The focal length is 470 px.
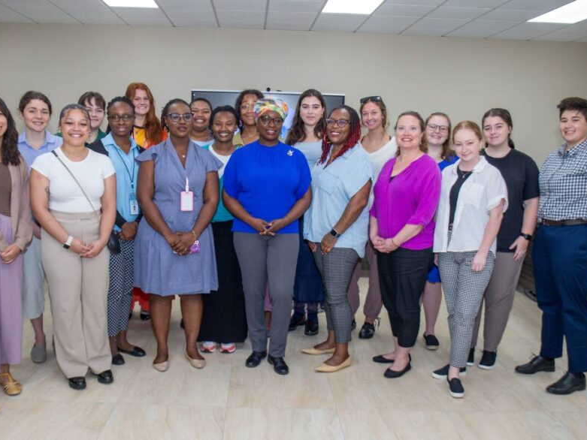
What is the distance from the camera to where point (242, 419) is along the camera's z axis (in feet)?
7.84

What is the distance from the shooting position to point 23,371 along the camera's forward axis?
2750 millimetres

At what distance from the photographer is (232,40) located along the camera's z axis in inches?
284

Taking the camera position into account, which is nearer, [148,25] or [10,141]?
[10,141]

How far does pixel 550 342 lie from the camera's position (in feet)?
10.1

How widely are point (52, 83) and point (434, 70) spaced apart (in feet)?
19.7

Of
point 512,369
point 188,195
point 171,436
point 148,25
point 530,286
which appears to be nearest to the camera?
point 171,436

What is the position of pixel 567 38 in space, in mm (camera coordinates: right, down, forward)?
(4221, -2812, 7582)

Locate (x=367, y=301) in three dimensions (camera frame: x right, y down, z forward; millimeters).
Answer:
(560, 626, 3646)

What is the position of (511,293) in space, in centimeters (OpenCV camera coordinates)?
(133, 45, 298)

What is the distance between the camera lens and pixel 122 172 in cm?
275

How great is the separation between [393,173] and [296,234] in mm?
651

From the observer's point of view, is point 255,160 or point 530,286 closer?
point 255,160

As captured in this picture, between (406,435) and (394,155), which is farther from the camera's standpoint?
(394,155)

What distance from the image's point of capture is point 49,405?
2.39 metres

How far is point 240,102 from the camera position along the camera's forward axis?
127 inches

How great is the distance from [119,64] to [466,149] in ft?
20.0

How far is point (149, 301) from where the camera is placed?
2829 mm

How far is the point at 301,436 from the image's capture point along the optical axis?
2274mm

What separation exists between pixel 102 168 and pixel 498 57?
7188mm

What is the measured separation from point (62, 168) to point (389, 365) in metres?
2.31

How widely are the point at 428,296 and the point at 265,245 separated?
4.38ft

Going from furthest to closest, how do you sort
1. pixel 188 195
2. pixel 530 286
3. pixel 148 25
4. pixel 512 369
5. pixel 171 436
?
pixel 148 25 > pixel 530 286 > pixel 512 369 > pixel 188 195 > pixel 171 436
